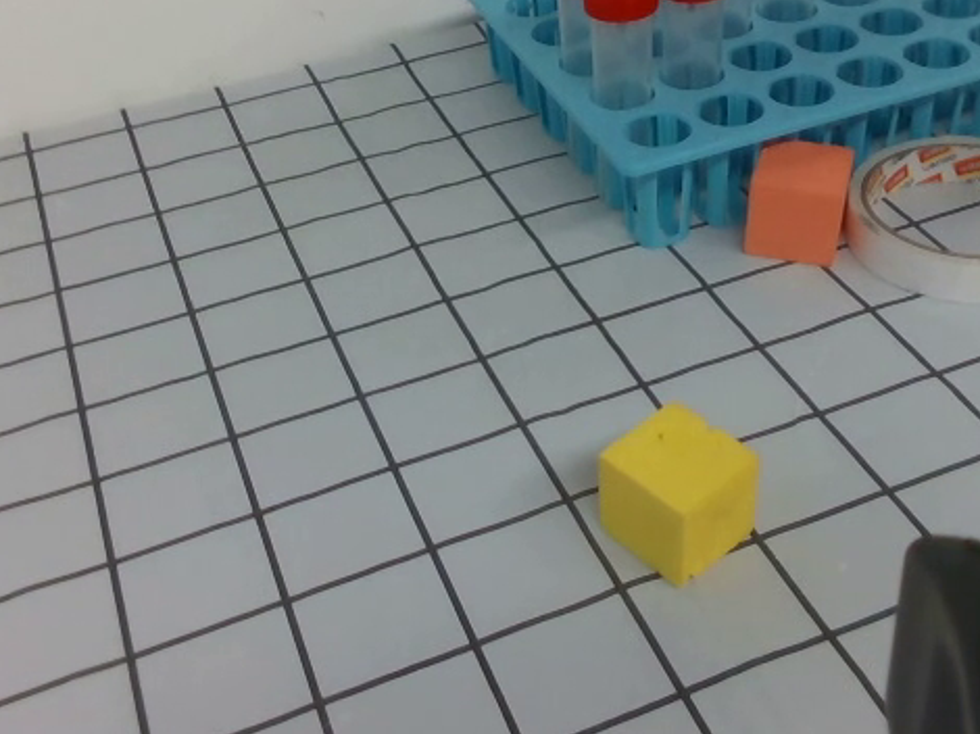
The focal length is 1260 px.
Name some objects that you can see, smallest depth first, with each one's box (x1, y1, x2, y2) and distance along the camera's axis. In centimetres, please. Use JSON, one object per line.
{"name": "yellow cube", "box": [598, 405, 759, 586], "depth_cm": 37.4}
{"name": "orange cube", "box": [744, 140, 853, 267], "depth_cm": 49.7}

